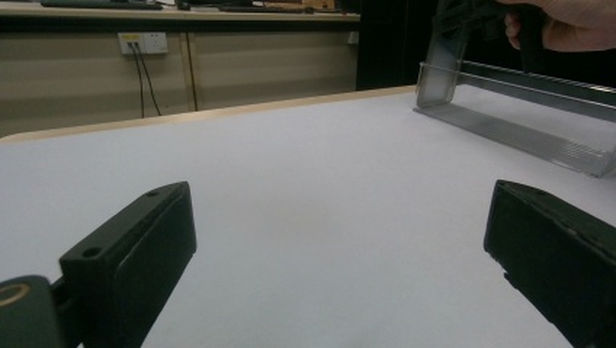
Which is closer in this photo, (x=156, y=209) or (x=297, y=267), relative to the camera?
(x=156, y=209)

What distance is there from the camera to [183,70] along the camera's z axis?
4.567 ft

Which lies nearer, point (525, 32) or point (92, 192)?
point (92, 192)

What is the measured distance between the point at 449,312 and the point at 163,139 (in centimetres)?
32.6

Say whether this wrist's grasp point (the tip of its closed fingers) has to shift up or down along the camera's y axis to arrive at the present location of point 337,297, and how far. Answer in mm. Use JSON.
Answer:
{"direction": "down", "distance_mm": 66}

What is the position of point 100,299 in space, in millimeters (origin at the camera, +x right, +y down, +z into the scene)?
(-38, 23, 57)

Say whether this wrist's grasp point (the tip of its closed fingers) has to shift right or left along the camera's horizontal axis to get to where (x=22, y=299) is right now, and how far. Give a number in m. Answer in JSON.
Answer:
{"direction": "left", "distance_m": 0.056}

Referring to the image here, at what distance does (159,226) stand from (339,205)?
20.5 centimetres

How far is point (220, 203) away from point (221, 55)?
1.369m

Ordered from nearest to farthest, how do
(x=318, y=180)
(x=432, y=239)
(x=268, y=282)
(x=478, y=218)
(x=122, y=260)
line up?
(x=122, y=260)
(x=268, y=282)
(x=432, y=239)
(x=478, y=218)
(x=318, y=180)

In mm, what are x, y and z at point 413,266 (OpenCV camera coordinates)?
(70, 62, 210)

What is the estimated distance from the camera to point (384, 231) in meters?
0.241

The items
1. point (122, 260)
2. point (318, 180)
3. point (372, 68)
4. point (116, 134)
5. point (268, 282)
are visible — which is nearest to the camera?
point (122, 260)

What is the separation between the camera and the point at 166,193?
0.083m

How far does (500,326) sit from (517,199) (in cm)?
13.3

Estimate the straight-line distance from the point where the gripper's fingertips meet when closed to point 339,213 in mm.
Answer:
147

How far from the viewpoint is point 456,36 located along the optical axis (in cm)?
45.6

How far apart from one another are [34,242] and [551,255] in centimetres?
28.2

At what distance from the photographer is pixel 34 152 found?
317 millimetres

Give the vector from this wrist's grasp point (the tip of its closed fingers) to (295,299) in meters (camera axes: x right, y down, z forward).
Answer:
(-0.017, 0.066, 0.070)

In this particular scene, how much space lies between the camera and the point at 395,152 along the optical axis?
36.3 cm

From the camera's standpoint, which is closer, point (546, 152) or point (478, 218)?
point (478, 218)

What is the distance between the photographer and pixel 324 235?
0.233 m

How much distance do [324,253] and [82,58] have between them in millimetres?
1370

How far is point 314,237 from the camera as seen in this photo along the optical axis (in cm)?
23.2

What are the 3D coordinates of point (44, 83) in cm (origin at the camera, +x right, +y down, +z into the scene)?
(-96.4, -33.2, 114.1)

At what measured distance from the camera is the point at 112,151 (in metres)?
0.329
